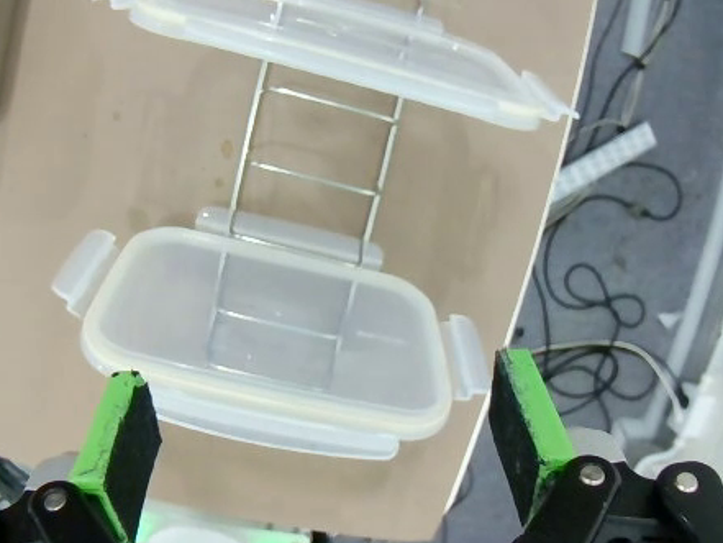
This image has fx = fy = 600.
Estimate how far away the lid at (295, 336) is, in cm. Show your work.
Real size ≈ 18.5 cm
Opposite edges: (98, 291), (447, 371)
Size in the image = sqrt((447 - 98)^2 + (371 - 291)^2) = 358 px
Depth = focal length * real size / size in the image = 600 * 18.5 / 358 = 31.0 cm
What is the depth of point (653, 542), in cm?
8.9
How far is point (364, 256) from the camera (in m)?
0.400
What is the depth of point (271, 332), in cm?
30.2
